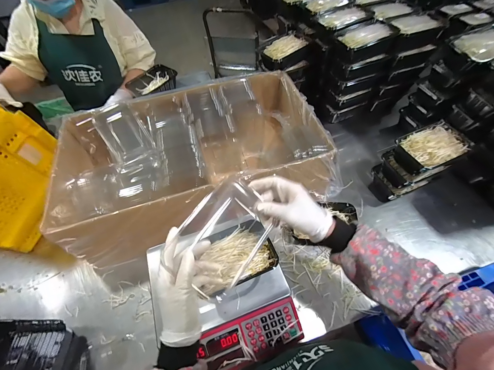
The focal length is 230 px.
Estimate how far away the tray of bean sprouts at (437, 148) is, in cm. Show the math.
Edge pixels: (396, 162), (462, 135)
Physical span ≈ 19.7 cm
Span in the image = √((462 - 396)² + (162 - 135)²) = 71 px
Depth = focal length · physical span / span in the image = 230 · 19.7 / 71 = 63.8 cm
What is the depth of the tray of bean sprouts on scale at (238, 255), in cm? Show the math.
Edge pixels: (193, 279), (268, 237)
Physical span ≈ 18.5 cm
Span in the image = √((268 - 193)² + (279 - 237)²) = 86 px
Depth = focal length · physical span / span in the image = 230 · 18.5 / 86 = 49.5 cm
